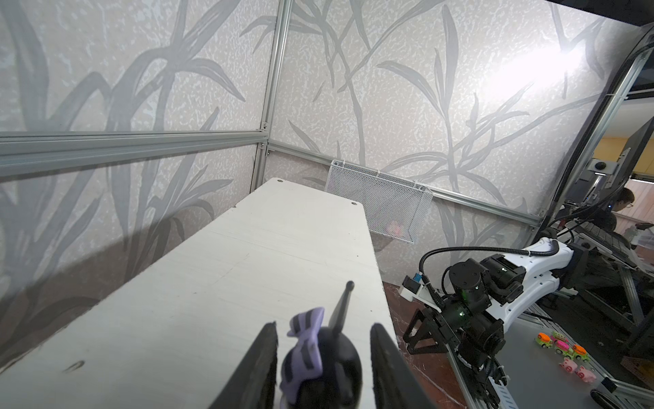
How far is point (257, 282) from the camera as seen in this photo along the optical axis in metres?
0.19

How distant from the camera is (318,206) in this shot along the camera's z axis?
0.40 metres

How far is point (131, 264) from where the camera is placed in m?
0.42

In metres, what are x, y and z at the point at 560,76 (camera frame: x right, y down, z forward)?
(0.711, -0.360, 0.693)

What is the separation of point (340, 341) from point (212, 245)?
18.0cm

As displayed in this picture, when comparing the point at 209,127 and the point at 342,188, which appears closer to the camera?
the point at 209,127

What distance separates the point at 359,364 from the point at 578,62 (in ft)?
3.43

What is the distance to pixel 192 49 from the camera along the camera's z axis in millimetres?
426

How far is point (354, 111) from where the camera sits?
0.79m

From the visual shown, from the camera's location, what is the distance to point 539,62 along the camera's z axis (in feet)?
2.26

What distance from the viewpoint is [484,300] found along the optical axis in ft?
1.60

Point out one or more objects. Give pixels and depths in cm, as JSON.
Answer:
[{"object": "lilac bow", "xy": [318, 364], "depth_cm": 7.5}]

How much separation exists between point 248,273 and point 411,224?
74.8cm

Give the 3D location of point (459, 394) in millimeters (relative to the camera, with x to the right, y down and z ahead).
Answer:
(318, 425, 546)

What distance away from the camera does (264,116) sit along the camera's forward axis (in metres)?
0.80

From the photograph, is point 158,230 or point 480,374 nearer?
point 158,230

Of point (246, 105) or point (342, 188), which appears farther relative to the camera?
point (342, 188)

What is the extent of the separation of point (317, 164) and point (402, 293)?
507 mm
